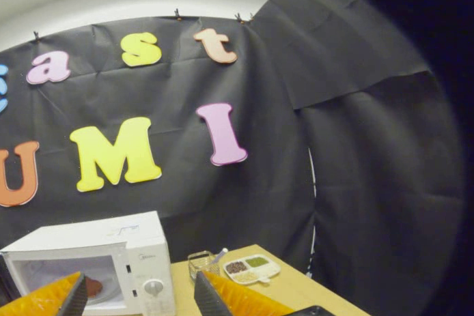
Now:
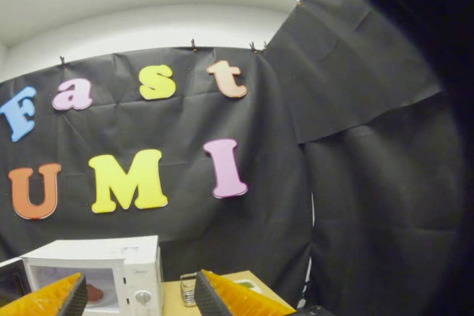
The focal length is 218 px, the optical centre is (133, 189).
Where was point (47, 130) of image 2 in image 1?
[21, 106]
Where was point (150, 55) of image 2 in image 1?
[132, 24]
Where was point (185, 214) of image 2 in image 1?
[182, 186]
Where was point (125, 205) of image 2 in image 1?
[114, 180]
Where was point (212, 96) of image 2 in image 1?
[201, 62]
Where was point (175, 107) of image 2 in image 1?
[162, 73]
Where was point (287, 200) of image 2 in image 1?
[288, 168]
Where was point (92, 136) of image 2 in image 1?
[72, 108]
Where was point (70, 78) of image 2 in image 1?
[45, 51]
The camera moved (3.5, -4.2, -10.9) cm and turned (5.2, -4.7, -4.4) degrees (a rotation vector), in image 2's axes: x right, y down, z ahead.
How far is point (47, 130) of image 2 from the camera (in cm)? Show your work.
Match in image 1: (21, 106)
Lens distortion: too large to triangulate
Depth by eye ≈ 104.7 cm
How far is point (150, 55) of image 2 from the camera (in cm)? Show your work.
Match in image 1: (132, 24)
Lens distortion: too large to triangulate
Depth by eye ≈ 106.0 cm
